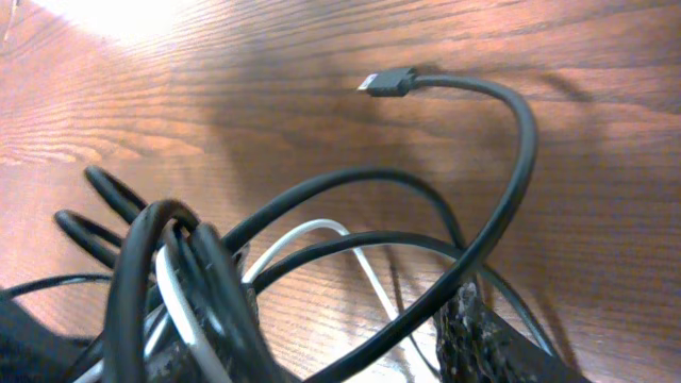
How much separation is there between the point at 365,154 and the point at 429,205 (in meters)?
0.046

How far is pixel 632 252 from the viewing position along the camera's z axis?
0.123 m

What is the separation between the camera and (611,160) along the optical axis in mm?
132

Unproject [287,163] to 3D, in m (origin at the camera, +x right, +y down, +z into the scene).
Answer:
(-0.031, -0.017, 0.217)

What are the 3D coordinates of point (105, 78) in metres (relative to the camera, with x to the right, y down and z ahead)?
(-0.263, -0.127, 0.388)

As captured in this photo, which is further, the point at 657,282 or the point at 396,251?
the point at 396,251

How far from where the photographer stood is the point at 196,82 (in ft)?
0.953

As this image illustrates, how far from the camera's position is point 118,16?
409 mm

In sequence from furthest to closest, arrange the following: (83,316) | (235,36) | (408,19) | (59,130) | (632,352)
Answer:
(59,130) > (83,316) > (235,36) > (408,19) > (632,352)

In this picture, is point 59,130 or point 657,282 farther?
point 59,130

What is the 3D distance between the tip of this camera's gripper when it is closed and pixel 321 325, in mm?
93

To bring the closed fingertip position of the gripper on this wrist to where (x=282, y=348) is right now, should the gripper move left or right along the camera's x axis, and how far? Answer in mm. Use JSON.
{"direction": "left", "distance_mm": 30}

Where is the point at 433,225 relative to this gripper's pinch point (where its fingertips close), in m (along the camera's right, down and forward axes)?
(0.045, -0.018, 0.067)

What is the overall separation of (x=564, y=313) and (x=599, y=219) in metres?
0.038

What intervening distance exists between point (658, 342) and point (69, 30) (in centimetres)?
67.4

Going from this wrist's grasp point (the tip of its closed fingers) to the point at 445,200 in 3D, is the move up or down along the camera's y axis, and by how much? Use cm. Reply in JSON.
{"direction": "up", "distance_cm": 3.0}

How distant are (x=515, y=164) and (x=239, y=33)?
0.230 m

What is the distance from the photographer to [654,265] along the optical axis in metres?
0.119

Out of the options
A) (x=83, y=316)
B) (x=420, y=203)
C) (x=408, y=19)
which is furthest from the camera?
(x=83, y=316)

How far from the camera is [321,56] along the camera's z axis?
22.2 cm

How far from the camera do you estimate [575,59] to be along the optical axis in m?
0.146

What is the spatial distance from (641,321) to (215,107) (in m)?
0.273

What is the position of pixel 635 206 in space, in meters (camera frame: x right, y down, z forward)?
(0.109, 0.006, 0.125)

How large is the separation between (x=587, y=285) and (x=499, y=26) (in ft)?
0.402

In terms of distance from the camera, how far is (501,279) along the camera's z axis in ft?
0.463

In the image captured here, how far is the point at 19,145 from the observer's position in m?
0.484

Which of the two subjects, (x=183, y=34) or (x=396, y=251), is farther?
(x=183, y=34)
